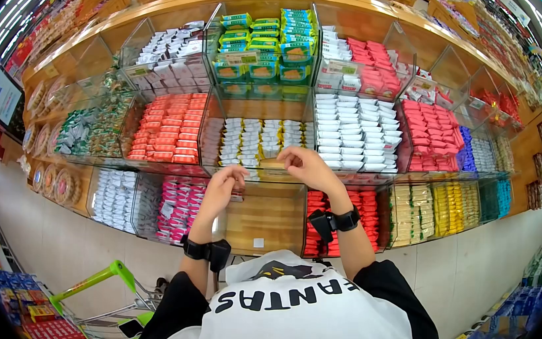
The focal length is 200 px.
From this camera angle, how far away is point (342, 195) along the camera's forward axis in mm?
350

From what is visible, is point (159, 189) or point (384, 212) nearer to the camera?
point (384, 212)

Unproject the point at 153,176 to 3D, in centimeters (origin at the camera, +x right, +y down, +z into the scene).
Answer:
(-47.4, 3.5, 72.4)

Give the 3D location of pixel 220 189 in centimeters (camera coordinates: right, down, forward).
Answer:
(-9.2, 3.7, 36.2)

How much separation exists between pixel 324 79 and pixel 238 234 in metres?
0.67

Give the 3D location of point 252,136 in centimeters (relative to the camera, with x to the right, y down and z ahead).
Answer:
(-6.3, -11.2, 69.3)

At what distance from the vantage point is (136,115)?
57.7cm

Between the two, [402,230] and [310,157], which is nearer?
[310,157]

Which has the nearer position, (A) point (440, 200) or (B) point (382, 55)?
(B) point (382, 55)

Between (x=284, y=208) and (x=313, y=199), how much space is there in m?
0.19

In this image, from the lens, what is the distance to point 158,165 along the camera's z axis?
56.5 cm

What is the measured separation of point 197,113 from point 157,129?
0.444 ft

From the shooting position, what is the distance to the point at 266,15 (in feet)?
1.73

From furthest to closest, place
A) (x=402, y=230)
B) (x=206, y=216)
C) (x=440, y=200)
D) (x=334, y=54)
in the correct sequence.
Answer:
(x=440, y=200)
(x=402, y=230)
(x=334, y=54)
(x=206, y=216)

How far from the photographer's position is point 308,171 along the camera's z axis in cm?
36.1

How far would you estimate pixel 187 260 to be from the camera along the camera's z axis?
1.141ft

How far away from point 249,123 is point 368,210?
532mm

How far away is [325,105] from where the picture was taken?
54.7cm

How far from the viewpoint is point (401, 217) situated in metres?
0.60

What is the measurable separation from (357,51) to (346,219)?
54.4 cm

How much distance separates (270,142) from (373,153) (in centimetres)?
33.8

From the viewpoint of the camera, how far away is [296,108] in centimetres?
72.2

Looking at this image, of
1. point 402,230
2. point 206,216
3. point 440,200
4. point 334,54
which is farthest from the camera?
point 440,200
